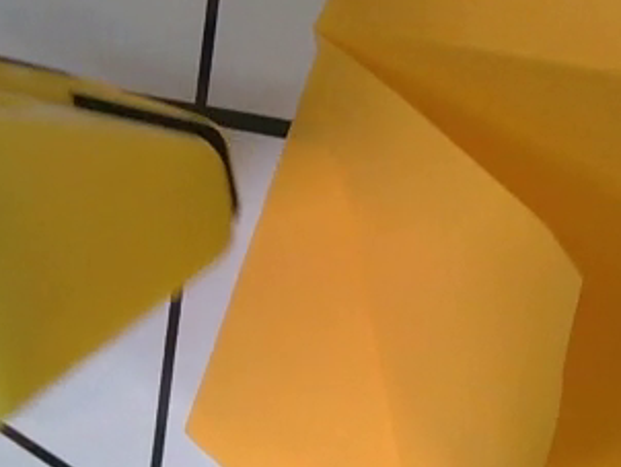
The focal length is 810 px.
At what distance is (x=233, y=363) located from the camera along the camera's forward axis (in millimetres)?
179

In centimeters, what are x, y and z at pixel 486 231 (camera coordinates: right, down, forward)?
(3.0, 0.0, 13.7)

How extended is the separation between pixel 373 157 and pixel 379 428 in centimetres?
5.1

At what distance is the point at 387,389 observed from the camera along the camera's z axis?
5.95 inches

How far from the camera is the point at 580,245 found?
0.125m

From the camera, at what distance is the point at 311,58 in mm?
164

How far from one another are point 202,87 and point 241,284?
0.045 metres

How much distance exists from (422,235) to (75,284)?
2.80 inches

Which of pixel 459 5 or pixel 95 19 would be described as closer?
pixel 459 5

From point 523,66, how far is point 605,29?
15mm

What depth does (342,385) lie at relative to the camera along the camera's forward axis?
6.24 inches

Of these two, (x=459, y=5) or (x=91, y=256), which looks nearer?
(x=91, y=256)

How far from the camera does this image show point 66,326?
0.091m

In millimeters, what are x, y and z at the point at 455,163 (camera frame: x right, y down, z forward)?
(25, -12, 142)

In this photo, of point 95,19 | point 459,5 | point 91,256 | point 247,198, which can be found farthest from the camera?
point 95,19

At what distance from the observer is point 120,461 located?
20.7cm

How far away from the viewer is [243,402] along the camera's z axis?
177 millimetres

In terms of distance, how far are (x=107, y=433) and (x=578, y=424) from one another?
0.129 metres

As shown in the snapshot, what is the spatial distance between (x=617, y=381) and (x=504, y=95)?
0.050 meters

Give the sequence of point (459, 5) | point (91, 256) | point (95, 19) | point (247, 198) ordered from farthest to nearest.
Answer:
point (95, 19) → point (247, 198) → point (459, 5) → point (91, 256)

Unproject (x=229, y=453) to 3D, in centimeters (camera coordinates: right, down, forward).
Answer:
(-1.8, 4.9, 18.0)

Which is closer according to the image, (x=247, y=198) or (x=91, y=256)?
(x=91, y=256)

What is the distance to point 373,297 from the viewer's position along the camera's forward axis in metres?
0.153
